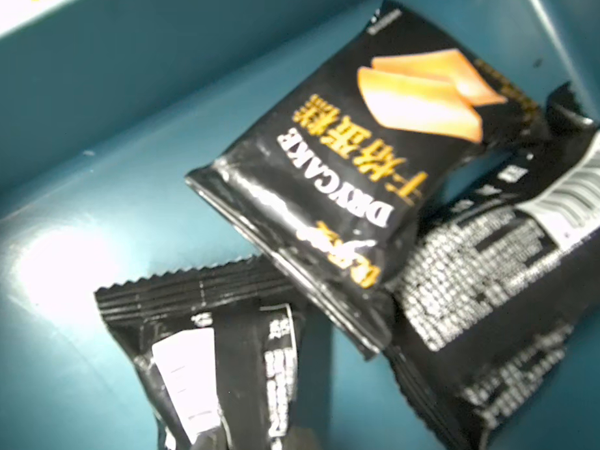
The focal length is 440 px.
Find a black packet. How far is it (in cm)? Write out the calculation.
Pixel: (324, 183)
Endpoints: (279, 268), (482, 60)
Apparent size = √((482 − 279)² + (268 − 60)²) = 291 px
True size ≈ 6.1 cm
Distance = focal length × true size / apparent size = 440 × 6.1 / 291 = 9.2 cm
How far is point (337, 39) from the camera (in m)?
0.114
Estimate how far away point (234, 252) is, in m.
0.114
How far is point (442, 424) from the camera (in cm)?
9.1
